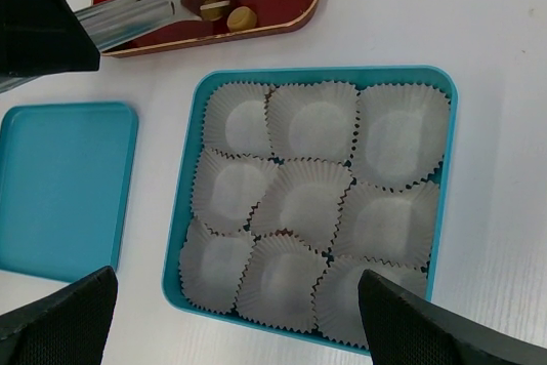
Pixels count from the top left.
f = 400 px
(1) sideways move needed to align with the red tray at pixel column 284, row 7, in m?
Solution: 0.037 metres to the right
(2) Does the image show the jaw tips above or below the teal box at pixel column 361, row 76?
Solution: Below
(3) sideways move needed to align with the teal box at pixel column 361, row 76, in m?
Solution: 0.083 metres to the right
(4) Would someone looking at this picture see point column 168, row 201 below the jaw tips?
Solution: No
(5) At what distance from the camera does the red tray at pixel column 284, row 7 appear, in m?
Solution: Approximately 0.345 metres
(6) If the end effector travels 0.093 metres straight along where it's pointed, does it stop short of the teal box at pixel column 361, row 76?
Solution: Yes
